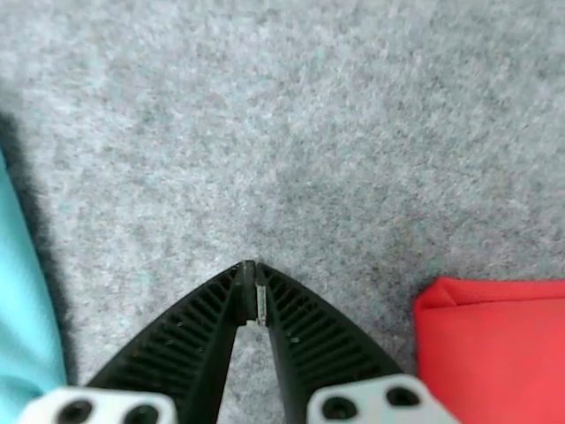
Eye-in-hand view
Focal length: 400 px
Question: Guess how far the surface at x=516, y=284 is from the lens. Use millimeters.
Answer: 134 mm

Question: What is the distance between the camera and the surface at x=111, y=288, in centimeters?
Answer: 13.1 cm

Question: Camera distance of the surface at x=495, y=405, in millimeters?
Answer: 138 mm

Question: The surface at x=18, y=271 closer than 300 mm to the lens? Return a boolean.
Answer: true

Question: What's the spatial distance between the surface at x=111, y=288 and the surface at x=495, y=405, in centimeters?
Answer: 13.6 cm

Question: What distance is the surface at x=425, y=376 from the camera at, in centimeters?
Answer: 13.5 cm

